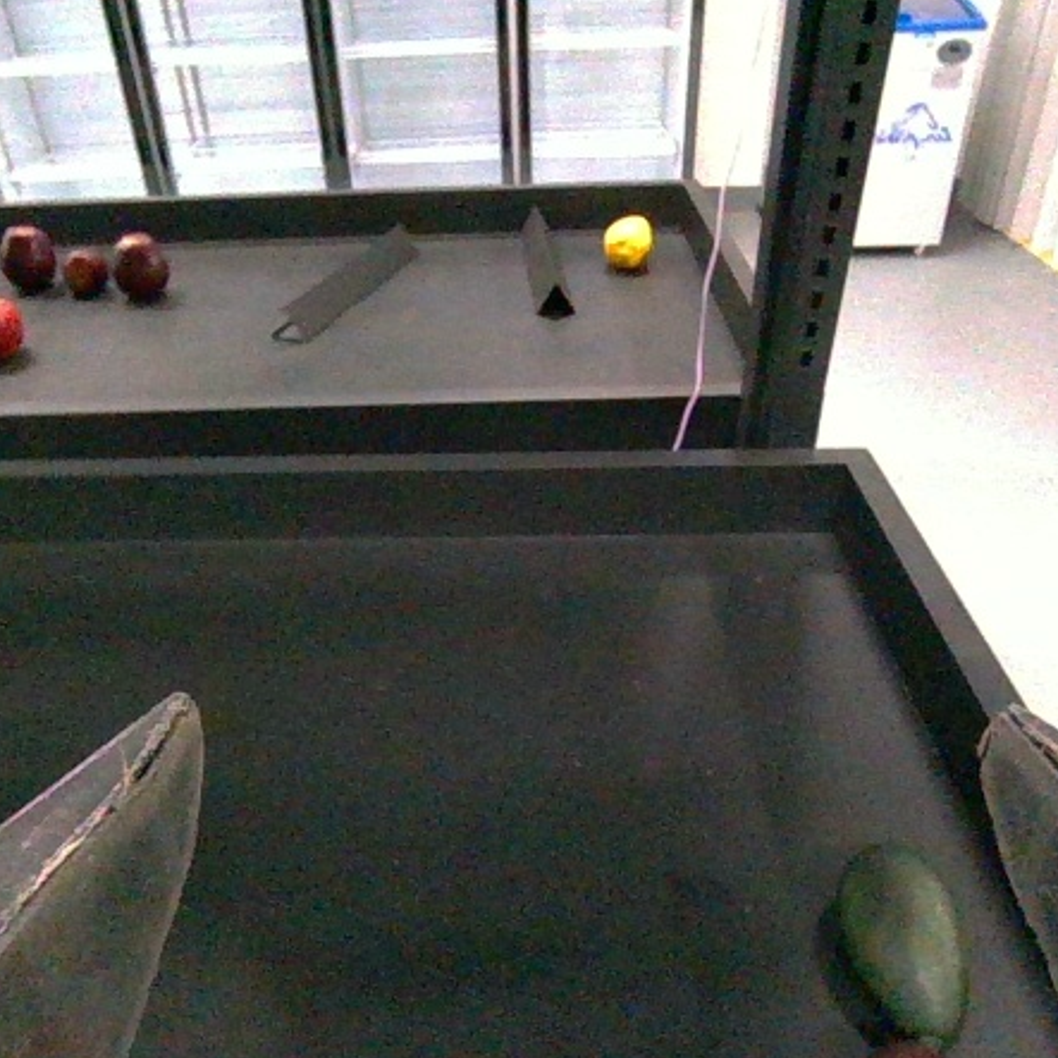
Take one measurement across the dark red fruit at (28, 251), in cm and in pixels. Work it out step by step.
Real size ~ 9.3 cm
Edge pixels: (28, 225), (28, 292)
Size in the image = 292 - 225 = 67 px
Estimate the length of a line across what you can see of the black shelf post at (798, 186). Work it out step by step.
Real size ~ 7.1 cm
Edge pixels: (765, 181), (859, 197)
Size in the image = sqrt((859 - 765)**2 + (197 - 181)**2) = 95 px
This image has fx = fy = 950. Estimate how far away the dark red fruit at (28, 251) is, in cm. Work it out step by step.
Depth = focal length * real size / size in the image = 950 * 9.3 / 67 = 131.9 cm
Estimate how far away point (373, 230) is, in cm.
151.6
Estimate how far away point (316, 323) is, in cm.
121.0
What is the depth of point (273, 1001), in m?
0.480
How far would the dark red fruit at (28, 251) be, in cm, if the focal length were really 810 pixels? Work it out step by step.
Depth = focal length * real size / size in the image = 810 * 9.3 / 67 = 112.4 cm
